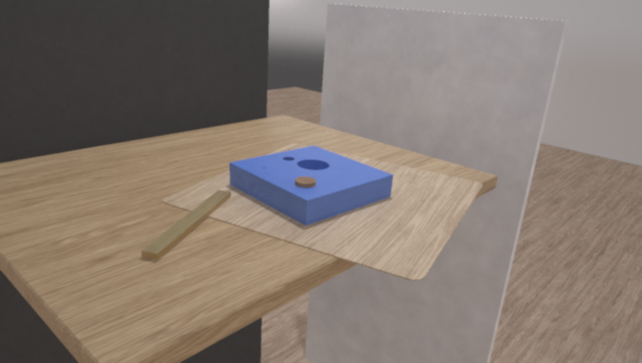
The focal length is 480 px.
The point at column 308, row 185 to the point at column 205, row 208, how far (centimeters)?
15.1 centimetres.
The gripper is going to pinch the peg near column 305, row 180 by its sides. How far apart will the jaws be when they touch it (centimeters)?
3.1 centimetres.
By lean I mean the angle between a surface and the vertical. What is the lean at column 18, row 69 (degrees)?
0 degrees.
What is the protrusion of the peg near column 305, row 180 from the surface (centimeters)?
0.7 centimetres.
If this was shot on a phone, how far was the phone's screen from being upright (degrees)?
21 degrees.
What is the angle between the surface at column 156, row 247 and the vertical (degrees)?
90 degrees.
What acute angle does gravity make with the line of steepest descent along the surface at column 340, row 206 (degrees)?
0 degrees.
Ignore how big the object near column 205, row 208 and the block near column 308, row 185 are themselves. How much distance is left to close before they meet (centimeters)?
2.7 centimetres.
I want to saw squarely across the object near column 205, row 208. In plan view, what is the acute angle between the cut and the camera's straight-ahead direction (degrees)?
76 degrees.
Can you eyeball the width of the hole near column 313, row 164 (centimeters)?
5.5 centimetres.
